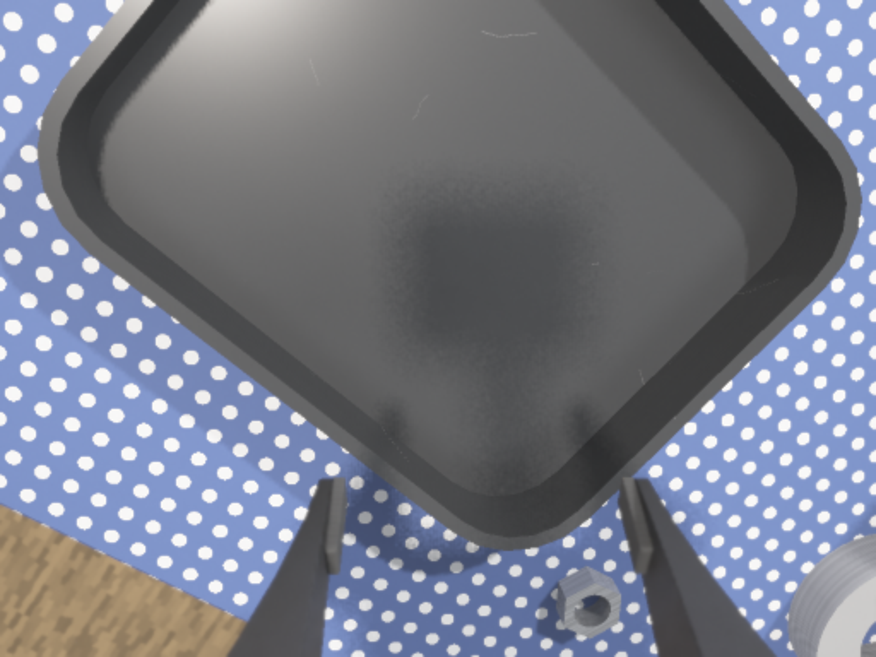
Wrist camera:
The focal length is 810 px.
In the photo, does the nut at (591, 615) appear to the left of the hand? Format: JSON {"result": false}
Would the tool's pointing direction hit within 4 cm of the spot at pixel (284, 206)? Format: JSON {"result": false}
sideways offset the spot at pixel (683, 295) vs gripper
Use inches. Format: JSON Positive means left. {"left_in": -2.7}
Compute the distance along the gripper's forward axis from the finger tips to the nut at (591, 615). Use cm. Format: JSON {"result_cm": 6.6}
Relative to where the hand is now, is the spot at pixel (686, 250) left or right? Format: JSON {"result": "right"}
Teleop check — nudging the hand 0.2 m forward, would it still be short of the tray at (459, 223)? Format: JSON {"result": false}
